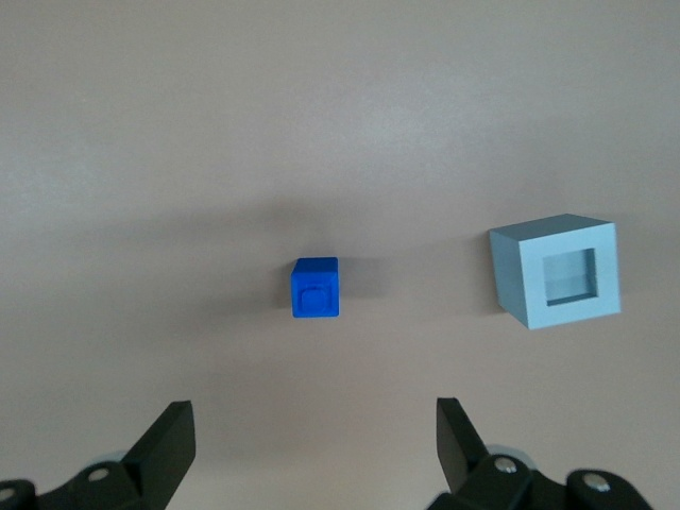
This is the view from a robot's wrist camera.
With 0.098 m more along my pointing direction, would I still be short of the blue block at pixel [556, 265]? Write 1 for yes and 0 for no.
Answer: 1
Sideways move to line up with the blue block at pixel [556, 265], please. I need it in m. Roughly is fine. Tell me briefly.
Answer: Roughly 0.21 m to the right.
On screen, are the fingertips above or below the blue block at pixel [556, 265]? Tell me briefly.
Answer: The fingertips appear below the blue block at pixel [556, 265] in the camera image.
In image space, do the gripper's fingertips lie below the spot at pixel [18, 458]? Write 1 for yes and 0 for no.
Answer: 0.
